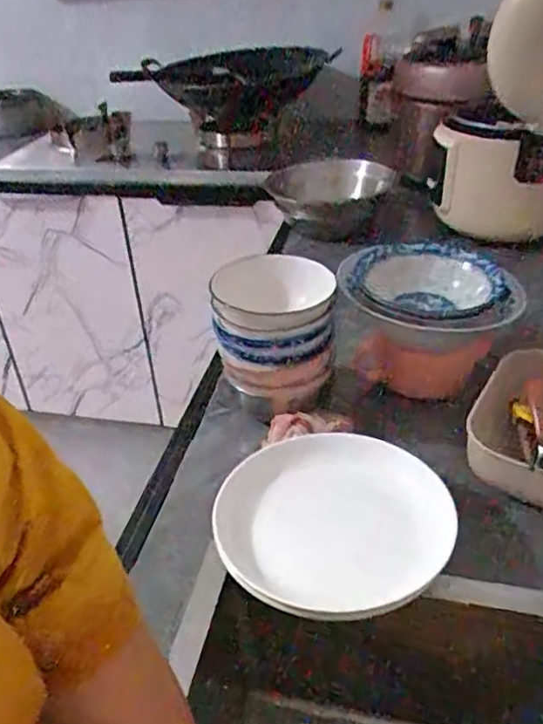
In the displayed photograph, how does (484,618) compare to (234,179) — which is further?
(234,179)

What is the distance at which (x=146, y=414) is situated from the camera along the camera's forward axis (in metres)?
1.817

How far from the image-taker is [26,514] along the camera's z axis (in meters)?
0.310

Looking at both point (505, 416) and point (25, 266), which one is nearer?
point (505, 416)

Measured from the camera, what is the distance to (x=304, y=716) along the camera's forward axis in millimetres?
610

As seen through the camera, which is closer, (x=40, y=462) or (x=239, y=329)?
(x=40, y=462)

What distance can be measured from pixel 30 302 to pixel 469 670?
53.21 inches

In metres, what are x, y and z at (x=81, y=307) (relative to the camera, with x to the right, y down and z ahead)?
(-0.482, -0.138, 1.562)

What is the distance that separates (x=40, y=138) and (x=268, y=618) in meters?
1.371

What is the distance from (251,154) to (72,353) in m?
0.731

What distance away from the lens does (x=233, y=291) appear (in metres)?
0.691

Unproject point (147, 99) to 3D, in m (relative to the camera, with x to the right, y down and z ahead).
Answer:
(-0.280, -0.591, 1.401)

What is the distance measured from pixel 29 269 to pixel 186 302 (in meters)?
0.396

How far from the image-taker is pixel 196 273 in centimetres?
141.1

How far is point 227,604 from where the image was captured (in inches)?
24.21

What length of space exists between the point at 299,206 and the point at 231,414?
20.49 inches

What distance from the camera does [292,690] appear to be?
2.009ft

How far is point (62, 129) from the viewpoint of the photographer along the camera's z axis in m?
1.514

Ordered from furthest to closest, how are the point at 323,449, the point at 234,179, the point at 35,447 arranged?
the point at 234,179 → the point at 323,449 → the point at 35,447

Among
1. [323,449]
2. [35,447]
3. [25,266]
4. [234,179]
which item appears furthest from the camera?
[25,266]

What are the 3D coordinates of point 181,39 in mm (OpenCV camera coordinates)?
(-184, -659, 1275)

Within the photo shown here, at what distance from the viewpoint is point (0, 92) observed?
1552 millimetres

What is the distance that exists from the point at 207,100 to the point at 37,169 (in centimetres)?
53.5
